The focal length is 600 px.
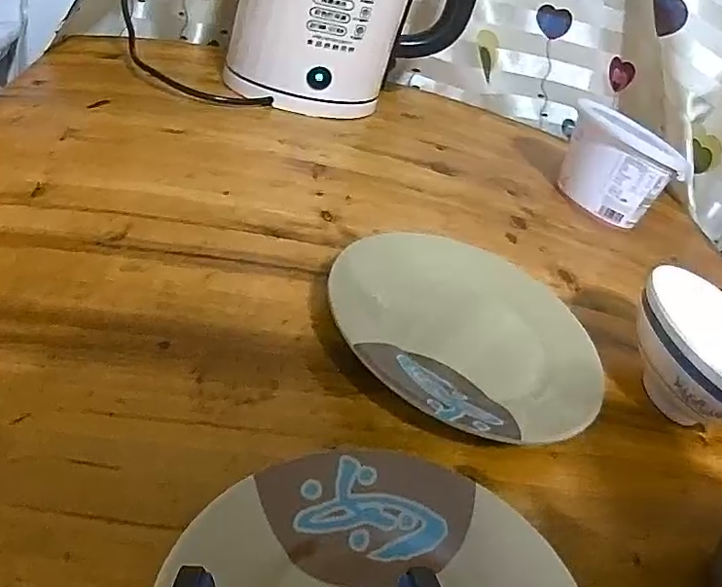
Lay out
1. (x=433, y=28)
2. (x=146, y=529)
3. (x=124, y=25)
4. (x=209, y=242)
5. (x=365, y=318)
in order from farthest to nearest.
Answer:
(x=124, y=25), (x=433, y=28), (x=209, y=242), (x=365, y=318), (x=146, y=529)

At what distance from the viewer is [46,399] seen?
0.680 feet

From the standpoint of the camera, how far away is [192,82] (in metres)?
0.509

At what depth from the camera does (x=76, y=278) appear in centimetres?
26.5

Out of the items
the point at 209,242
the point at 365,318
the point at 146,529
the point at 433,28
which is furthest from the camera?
the point at 433,28

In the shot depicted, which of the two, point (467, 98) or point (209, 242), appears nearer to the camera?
point (209, 242)

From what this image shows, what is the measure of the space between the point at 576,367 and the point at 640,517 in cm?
8.4

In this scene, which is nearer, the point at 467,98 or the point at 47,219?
the point at 47,219

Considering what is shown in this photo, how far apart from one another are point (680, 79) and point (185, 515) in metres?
0.727

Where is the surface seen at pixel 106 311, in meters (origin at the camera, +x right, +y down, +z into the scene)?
(-0.114, 0.005, 0.254)

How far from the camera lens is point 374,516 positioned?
18.9cm

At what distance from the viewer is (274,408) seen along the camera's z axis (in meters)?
0.238

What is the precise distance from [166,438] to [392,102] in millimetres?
478

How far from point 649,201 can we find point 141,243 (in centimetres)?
44.6

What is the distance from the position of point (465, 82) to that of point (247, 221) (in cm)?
44.8

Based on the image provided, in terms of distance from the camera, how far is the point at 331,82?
1.612 feet

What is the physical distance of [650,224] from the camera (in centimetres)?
59.4

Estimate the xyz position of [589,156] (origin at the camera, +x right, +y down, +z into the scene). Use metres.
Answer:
(0.206, -0.132, 0.510)

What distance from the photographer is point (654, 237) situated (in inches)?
22.31

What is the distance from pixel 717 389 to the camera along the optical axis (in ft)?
0.889

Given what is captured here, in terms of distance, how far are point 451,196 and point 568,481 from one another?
253mm

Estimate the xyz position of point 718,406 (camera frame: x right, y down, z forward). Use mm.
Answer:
(193, 49, 277)

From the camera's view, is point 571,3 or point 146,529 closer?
point 146,529
